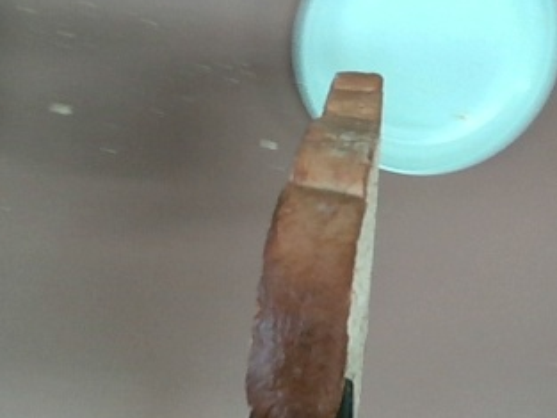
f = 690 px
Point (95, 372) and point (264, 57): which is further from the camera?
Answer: Point (95, 372) sits farther back.
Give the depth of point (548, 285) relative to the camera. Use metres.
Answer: It's roughly 0.619 meters from the lens.
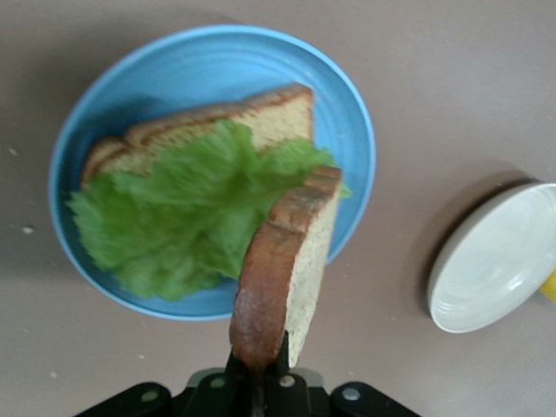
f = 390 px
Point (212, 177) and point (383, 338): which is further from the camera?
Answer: Point (383, 338) sits farther back.
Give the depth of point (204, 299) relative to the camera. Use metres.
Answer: It's roughly 0.278 meters from the lens.
